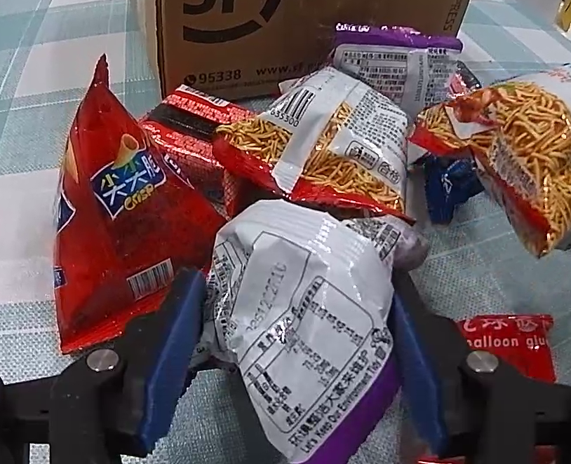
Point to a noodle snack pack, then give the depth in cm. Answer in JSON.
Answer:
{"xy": [340, 146], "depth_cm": 15.8}

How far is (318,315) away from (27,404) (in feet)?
0.217

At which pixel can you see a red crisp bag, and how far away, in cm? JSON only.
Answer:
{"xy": [114, 216], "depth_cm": 17.5}

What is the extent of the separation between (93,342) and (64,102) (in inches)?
8.09

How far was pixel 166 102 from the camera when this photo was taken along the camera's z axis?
25.0 cm

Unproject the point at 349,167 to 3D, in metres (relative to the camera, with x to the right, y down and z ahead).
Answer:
(0.023, -0.023, 0.155)

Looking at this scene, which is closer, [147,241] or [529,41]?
[147,241]

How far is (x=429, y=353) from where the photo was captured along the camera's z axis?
0.271ft

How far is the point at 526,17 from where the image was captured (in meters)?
0.540

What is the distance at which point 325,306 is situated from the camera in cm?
9.9

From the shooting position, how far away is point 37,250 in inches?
8.53

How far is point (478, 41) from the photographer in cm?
44.3

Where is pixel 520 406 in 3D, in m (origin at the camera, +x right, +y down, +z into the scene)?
(0.042, 0.033, 0.065)

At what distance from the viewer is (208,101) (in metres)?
0.253

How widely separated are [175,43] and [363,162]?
17.2cm

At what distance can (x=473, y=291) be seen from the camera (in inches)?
9.03

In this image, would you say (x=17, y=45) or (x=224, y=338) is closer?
(x=224, y=338)
